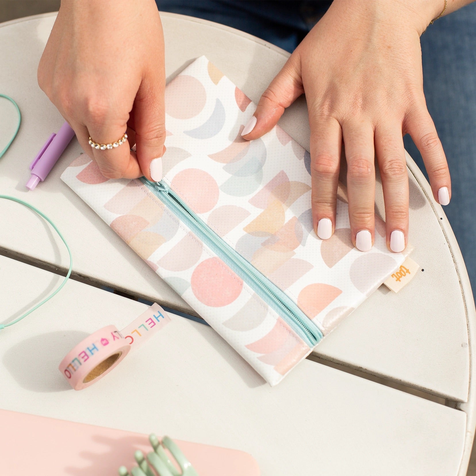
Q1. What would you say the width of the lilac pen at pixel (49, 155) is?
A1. 0.5 inches

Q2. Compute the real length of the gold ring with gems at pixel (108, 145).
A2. 0.9 inches

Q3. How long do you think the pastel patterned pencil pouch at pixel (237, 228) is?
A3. 7.4 inches

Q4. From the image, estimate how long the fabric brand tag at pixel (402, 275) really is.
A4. 0.9 inches

